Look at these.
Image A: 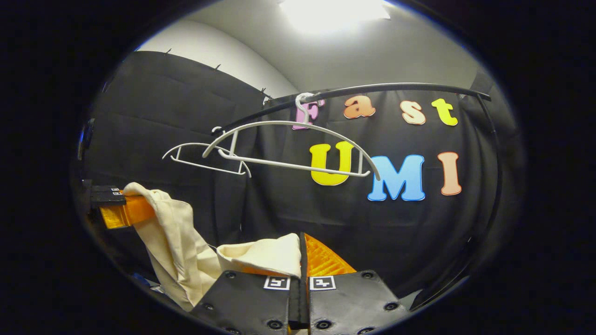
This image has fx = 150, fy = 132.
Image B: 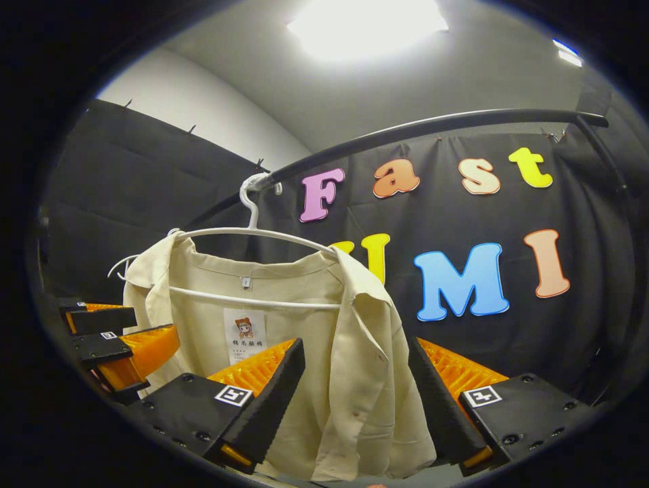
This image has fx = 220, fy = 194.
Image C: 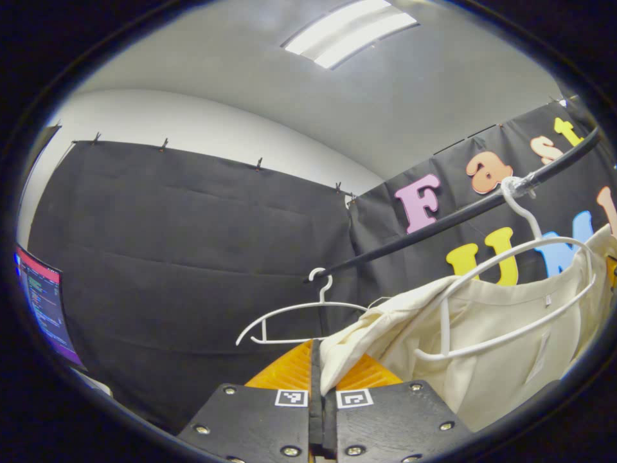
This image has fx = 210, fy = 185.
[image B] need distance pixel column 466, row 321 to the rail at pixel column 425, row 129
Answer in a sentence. In the real scene, pixel column 466, row 321 and the rail at pixel column 425, row 129 are separated by 0.72 m, point to point.
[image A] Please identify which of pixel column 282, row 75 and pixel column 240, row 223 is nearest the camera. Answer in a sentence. Of pixel column 282, row 75 and pixel column 240, row 223, the camera is closer to pixel column 240, row 223.
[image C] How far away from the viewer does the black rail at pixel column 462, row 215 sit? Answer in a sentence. Looking through the camera, the black rail at pixel column 462, row 215 is about 0.22 m away.
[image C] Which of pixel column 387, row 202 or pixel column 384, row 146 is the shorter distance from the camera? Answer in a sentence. Of pixel column 387, row 202 and pixel column 384, row 146, the camera is closer to pixel column 387, row 202.
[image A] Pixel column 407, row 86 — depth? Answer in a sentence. Pixel column 407, row 86 lies at roughly 0.18 m from the camera.
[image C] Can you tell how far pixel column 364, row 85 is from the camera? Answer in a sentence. The distance between the lens and pixel column 364, row 85 is 1.82 m.
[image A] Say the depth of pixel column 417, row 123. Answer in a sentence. The scene depth at pixel column 417, row 123 is 0.69 m.
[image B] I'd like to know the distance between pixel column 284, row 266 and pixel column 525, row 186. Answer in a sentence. The actual distance between pixel column 284, row 266 and pixel column 525, row 186 is close to 0.99 m.
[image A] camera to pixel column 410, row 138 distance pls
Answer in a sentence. The camera is separated from pixel column 410, row 138 by 0.71 m.
